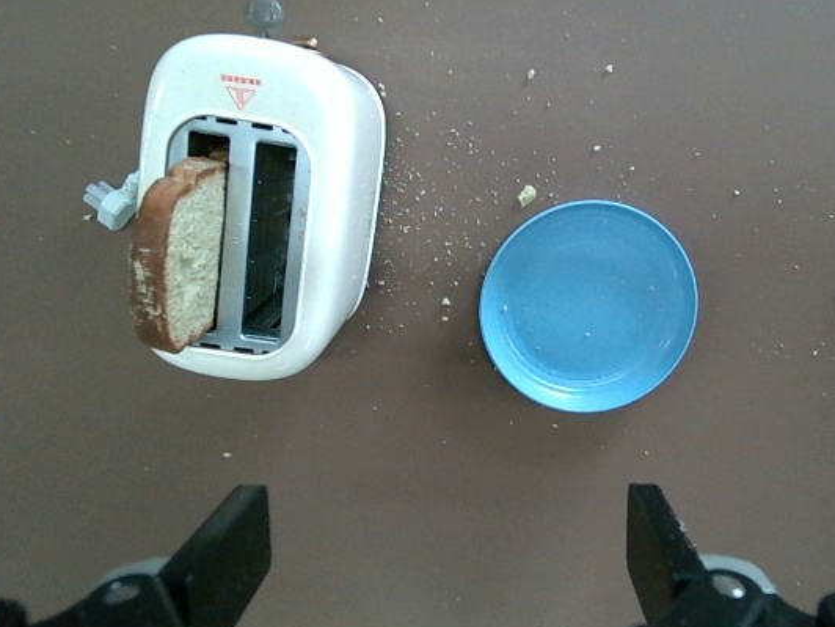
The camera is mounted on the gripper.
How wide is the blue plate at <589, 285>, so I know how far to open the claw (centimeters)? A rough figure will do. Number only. 20
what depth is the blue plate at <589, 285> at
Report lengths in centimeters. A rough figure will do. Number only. 56
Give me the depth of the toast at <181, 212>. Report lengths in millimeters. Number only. 325
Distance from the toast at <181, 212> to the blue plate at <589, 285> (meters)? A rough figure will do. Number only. 0.35
